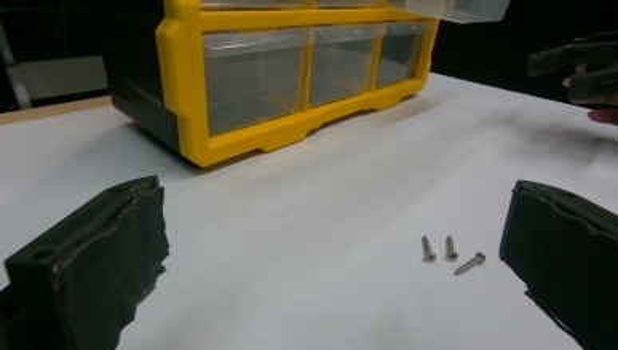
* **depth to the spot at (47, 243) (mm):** 59
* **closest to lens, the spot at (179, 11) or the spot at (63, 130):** spot at (179, 11)
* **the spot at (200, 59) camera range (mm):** 239
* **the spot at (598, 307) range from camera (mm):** 67
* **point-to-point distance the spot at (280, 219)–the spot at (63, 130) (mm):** 250
